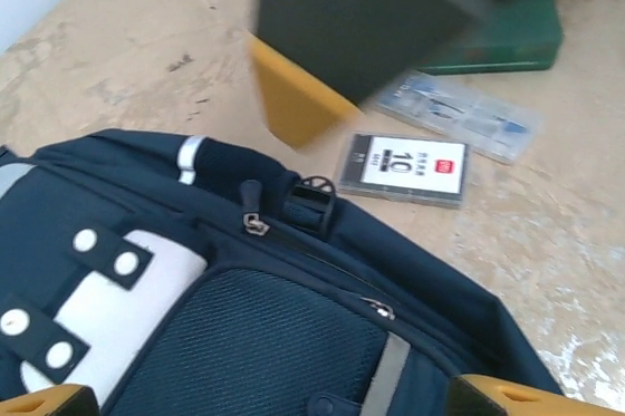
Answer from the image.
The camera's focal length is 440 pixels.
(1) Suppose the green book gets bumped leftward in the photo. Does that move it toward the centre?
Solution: yes
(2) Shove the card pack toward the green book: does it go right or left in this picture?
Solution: right
